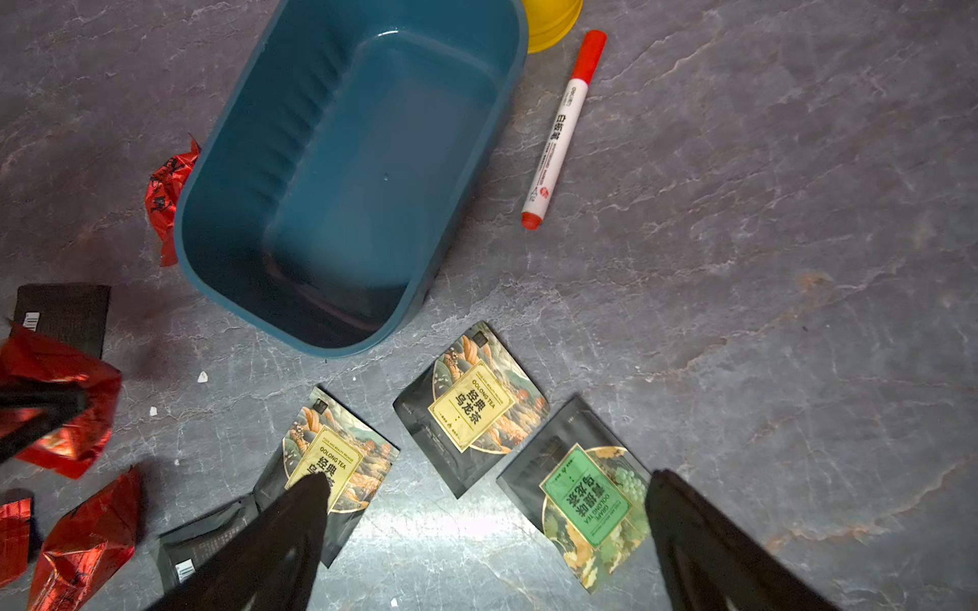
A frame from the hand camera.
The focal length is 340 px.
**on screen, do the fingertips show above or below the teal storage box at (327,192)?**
Below

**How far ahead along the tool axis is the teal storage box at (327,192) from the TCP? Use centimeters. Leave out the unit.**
21.7

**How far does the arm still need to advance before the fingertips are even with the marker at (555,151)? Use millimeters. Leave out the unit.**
202

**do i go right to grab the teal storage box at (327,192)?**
No

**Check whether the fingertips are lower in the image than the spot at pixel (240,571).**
No

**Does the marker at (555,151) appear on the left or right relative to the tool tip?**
right

